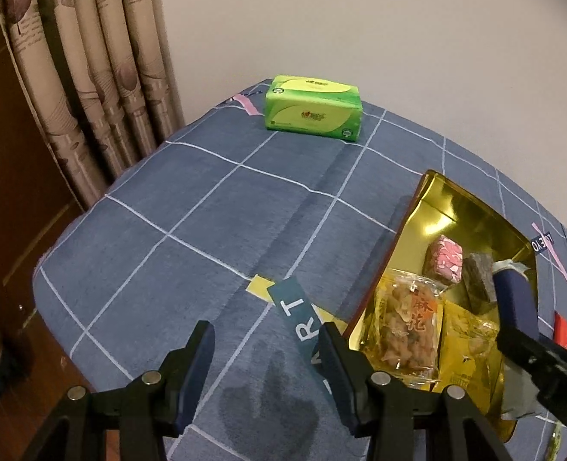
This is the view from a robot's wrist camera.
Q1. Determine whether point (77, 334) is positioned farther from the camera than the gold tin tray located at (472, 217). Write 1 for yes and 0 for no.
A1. 0

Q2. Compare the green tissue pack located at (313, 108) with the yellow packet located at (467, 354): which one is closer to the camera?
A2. Pretty sure it's the yellow packet.

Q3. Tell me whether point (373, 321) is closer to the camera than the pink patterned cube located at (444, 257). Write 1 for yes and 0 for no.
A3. 1

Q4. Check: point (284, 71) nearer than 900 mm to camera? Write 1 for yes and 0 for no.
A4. 1

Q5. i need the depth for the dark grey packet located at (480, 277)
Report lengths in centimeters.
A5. It's 20.6 cm away.

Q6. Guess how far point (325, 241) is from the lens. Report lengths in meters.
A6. I'd estimate 0.246 m.

